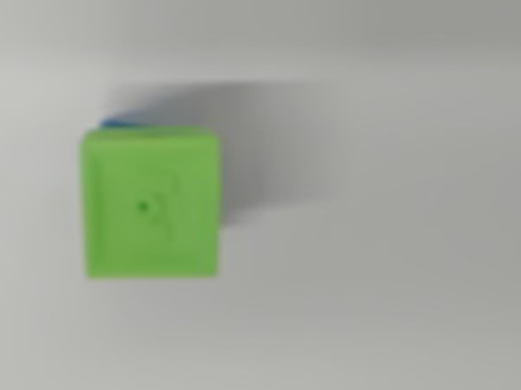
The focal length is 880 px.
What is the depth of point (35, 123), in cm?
44.1
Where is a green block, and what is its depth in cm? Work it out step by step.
Pixel: (149, 179)
Edges: (84, 202), (219, 202)
Apparent size = 219 - 84 = 135 px
Physical size ≈ 5.3 cm
Distance = focal length · physical size / apparent size = 880 · 5.3 / 135 = 34.5 cm
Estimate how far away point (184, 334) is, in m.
0.472
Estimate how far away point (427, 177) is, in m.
0.447
